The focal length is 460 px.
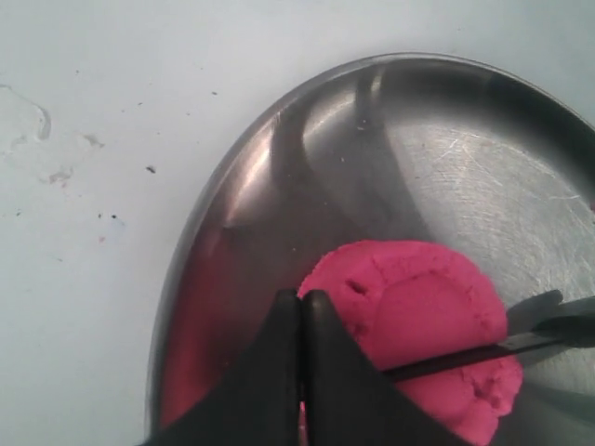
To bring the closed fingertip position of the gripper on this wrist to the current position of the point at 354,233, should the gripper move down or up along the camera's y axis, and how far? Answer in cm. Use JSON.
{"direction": "up", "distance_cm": 2.0}

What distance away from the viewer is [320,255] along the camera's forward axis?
0.544ft

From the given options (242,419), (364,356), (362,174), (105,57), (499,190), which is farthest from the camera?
(499,190)

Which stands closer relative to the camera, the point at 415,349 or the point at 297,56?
the point at 415,349

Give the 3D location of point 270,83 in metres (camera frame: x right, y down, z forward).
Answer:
(-0.011, -0.048, 0.185)

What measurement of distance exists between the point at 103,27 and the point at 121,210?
0.070 meters

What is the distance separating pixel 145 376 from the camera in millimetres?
133

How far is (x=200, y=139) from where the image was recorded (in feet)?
0.542

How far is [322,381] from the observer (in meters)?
0.076

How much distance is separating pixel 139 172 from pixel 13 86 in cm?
4.7

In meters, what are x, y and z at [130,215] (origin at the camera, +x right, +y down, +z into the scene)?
(-0.053, 0.004, 0.148)

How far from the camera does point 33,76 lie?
15.1 centimetres

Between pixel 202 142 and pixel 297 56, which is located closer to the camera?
pixel 202 142

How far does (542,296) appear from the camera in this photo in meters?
0.202

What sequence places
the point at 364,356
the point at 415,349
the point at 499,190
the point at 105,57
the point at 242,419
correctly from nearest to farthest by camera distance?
1. the point at 242,419
2. the point at 364,356
3. the point at 415,349
4. the point at 105,57
5. the point at 499,190

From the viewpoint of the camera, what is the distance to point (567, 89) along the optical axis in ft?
0.863

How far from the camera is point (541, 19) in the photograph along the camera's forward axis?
277 mm

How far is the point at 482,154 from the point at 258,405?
0.595 feet

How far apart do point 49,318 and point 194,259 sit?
0.042 metres

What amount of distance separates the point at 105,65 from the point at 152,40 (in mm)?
21

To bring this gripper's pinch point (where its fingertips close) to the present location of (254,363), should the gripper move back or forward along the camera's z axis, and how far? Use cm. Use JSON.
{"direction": "back", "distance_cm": 3.8}

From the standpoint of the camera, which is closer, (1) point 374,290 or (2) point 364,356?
(2) point 364,356

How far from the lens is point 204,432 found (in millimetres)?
61

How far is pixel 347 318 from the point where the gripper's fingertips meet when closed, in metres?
0.015

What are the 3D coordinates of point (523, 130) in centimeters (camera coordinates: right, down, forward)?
(11.1, -3.5, 22.6)

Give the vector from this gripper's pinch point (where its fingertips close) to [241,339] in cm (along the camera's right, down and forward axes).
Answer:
(-1.9, 1.1, 2.5)

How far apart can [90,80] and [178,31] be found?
4.0cm
